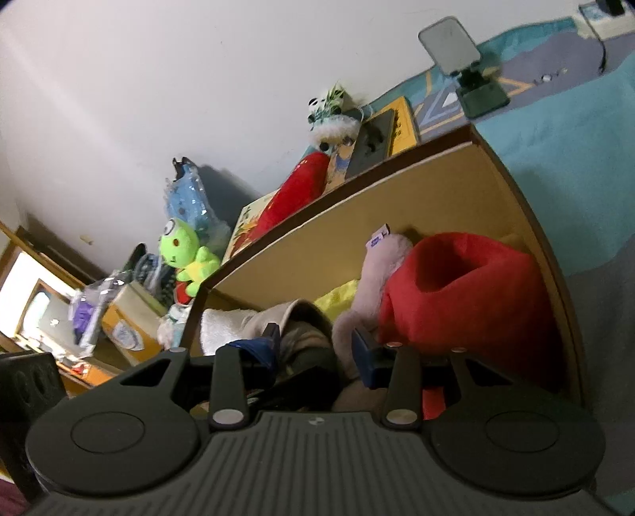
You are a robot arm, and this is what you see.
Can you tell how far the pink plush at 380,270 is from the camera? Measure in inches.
7.6

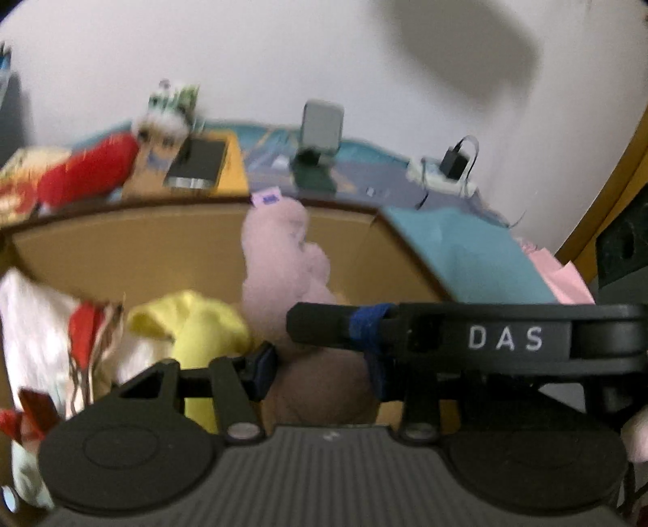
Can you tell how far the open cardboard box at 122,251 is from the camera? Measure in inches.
6.7

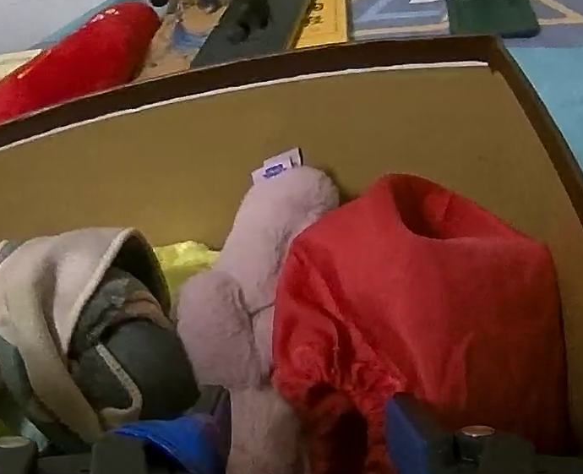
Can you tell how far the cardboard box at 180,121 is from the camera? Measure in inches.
10.8

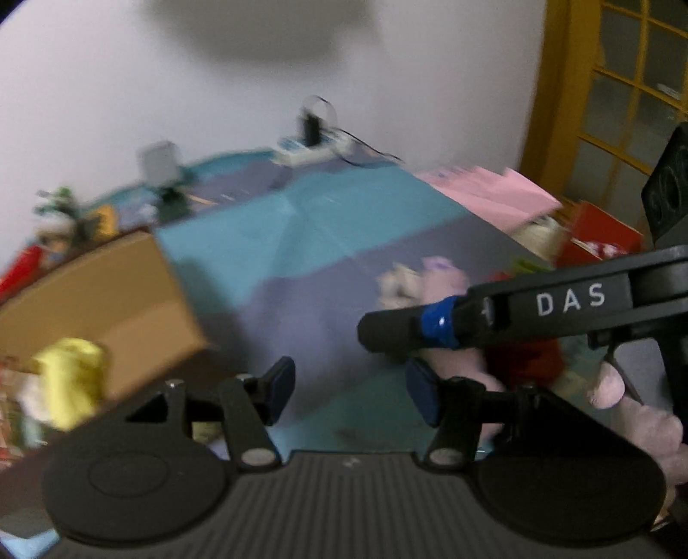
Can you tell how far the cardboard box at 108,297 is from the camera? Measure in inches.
10.9

